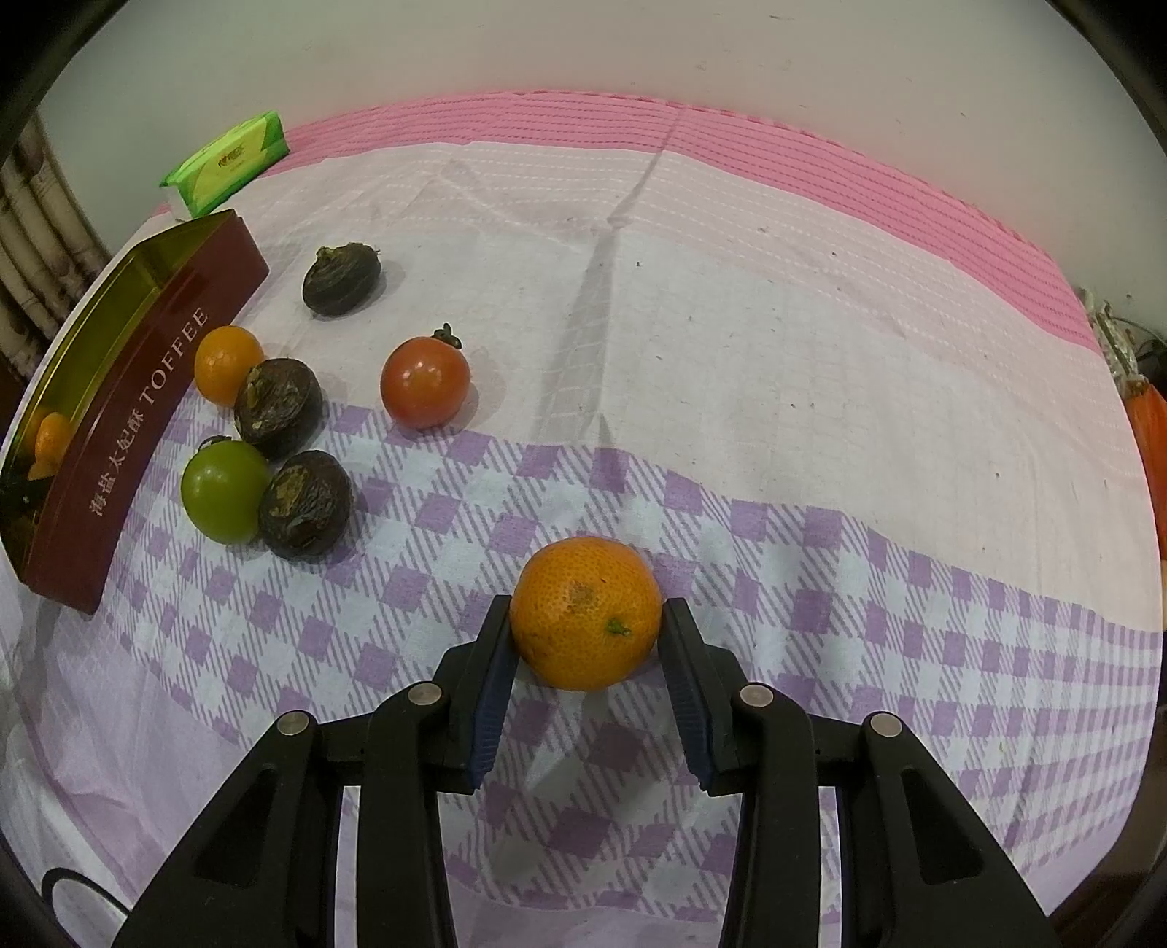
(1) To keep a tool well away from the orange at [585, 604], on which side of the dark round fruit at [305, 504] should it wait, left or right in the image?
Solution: left
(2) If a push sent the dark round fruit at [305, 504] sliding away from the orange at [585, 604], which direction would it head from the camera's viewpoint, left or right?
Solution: left
